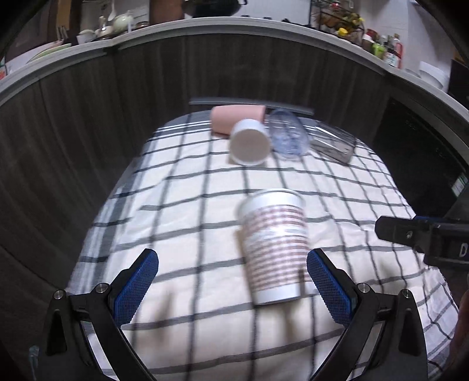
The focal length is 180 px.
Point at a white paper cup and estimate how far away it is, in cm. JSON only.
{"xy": [249, 140], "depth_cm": 27.2}
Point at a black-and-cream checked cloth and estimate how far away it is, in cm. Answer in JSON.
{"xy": [196, 327], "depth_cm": 13.5}
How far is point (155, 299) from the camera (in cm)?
14.9
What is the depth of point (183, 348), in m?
0.118
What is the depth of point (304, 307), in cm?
15.0
